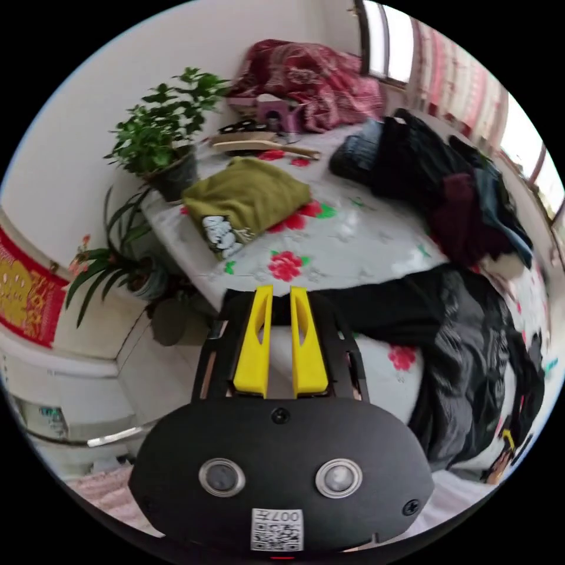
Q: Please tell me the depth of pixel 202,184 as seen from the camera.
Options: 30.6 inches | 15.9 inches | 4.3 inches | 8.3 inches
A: 15.9 inches
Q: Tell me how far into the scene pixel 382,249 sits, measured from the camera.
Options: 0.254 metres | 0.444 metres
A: 0.444 metres
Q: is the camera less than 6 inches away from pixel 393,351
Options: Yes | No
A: No
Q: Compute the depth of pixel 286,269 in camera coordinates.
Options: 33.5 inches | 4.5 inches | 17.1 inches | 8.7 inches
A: 17.1 inches
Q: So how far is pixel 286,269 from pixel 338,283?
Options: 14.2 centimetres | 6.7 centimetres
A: 14.2 centimetres
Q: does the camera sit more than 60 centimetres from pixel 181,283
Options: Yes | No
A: Yes
